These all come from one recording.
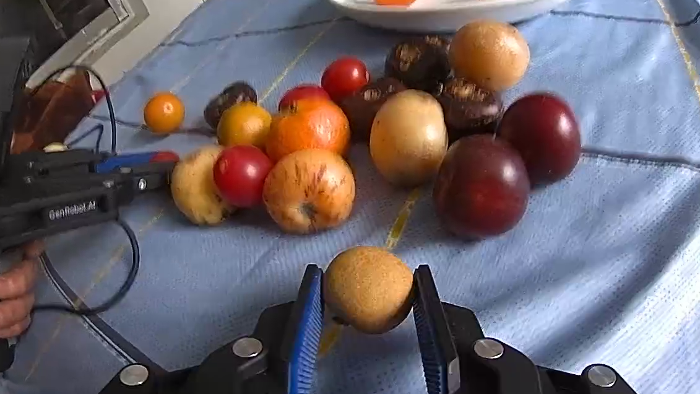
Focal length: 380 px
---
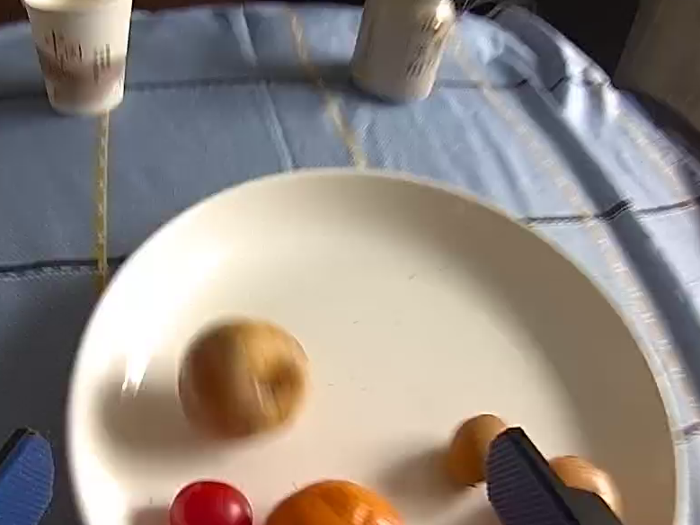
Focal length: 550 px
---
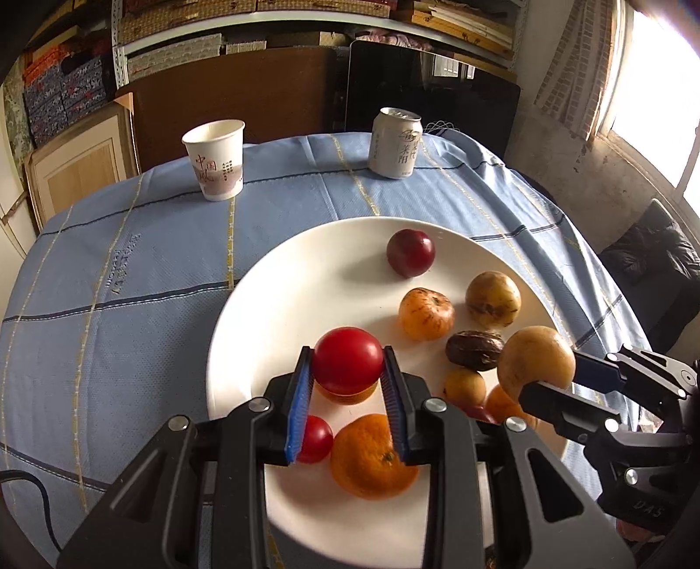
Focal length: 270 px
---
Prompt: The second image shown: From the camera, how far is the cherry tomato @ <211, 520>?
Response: roughly 16.3 cm

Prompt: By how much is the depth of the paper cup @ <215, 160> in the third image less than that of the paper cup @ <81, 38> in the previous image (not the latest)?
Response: 5.5 cm

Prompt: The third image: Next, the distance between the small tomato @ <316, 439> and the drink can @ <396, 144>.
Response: roughly 32.1 cm

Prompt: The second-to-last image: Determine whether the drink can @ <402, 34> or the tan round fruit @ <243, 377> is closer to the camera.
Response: the tan round fruit

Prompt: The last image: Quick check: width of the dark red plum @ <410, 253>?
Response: roughly 4.0 cm

